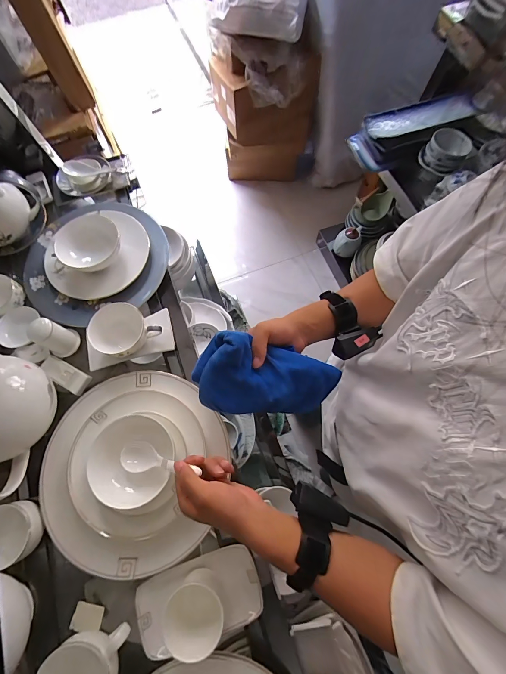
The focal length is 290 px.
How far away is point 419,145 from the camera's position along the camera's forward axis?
1071mm

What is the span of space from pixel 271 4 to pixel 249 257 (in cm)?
124.8

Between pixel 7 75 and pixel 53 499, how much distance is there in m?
1.038

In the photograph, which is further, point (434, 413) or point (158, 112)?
point (158, 112)

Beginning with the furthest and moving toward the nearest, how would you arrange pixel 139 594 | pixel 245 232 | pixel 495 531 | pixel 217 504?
1. pixel 245 232
2. pixel 139 594
3. pixel 217 504
4. pixel 495 531

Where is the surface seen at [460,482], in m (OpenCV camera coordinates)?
(0.169, 0.119, 0.239)

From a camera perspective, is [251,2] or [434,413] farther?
[251,2]

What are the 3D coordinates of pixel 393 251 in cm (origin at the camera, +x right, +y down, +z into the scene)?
(20.8, -12.7, 43.4)

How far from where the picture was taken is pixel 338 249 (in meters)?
1.473

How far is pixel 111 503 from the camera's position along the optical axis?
0.368 meters

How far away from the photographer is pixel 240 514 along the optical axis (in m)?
0.321

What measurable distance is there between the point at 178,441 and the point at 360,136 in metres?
1.224

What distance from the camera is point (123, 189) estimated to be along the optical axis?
62.2 cm

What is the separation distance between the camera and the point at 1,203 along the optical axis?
1.673ft

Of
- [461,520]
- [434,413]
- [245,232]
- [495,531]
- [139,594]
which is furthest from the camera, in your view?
[245,232]

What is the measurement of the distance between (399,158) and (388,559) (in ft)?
4.043

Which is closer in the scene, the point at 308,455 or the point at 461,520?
the point at 461,520

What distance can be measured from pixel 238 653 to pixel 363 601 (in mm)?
181

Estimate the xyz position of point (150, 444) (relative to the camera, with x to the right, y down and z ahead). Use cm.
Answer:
(-14.6, 15.3, 41.6)

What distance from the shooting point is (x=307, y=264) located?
163.2cm

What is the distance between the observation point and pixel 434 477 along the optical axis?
10.44 inches

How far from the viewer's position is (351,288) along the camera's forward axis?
0.455 m
